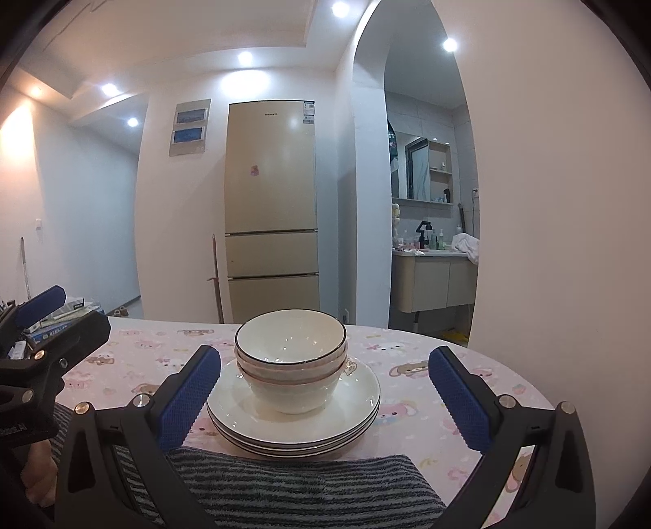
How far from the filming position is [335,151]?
1.828 metres

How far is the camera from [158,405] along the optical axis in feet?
0.201

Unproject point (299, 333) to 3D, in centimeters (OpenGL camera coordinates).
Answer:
(-3.0, -6.9, -28.8)

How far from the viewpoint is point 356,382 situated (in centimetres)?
30.3

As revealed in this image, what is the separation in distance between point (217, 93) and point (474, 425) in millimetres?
2347

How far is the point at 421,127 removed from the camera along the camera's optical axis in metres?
1.918

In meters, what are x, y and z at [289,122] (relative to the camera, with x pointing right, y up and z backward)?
(-0.205, 0.881, -1.250)

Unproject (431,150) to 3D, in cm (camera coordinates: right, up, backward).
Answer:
(97.2, 113.6, -194.8)

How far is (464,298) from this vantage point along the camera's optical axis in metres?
1.744

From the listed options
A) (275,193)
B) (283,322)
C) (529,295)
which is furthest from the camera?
(275,193)

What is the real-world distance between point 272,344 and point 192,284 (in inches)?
69.08

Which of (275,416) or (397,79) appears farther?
(397,79)

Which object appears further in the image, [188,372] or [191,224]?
[191,224]

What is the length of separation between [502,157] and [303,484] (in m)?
0.664

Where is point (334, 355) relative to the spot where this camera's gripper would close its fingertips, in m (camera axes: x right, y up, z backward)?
(0.008, -0.038, -0.093)

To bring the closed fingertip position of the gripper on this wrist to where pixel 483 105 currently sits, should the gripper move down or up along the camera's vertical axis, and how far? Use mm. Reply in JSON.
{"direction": "up", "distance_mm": 463}

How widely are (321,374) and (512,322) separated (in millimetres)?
480

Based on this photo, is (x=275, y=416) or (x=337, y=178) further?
(x=337, y=178)

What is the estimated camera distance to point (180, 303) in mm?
1742

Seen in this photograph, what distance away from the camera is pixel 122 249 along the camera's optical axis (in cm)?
272.3

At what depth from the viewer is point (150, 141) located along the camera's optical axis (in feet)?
4.882

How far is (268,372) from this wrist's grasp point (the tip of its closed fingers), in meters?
0.104

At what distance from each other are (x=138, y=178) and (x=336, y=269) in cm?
184.8

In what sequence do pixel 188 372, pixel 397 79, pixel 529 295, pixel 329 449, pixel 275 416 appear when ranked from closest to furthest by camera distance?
1. pixel 188 372
2. pixel 329 449
3. pixel 275 416
4. pixel 529 295
5. pixel 397 79

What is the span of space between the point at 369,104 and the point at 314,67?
818 millimetres

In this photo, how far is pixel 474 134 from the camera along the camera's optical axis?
0.494 m

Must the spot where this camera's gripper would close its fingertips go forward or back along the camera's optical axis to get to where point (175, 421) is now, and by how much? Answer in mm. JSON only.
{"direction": "back", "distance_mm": 65}
